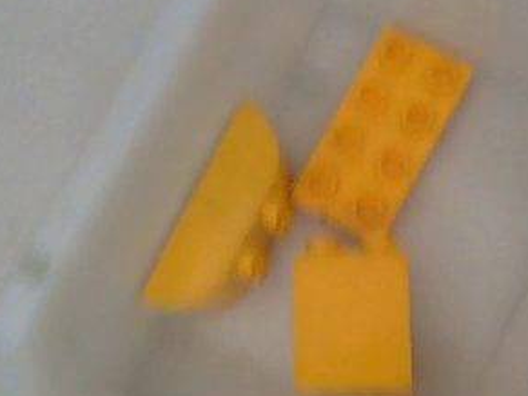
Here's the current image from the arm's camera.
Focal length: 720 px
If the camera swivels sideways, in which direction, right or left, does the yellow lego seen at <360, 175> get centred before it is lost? right
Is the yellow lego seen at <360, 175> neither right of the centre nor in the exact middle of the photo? no
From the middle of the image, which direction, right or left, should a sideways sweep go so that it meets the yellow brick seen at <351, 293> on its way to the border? right
